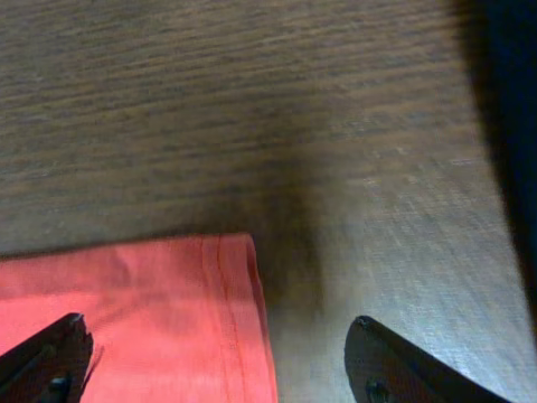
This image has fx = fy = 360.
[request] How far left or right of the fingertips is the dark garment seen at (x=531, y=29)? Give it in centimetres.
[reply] 8.6 cm right
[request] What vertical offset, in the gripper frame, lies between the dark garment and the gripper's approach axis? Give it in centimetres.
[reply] 7.3 cm up
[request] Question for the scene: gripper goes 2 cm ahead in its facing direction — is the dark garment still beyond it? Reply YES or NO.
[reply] YES
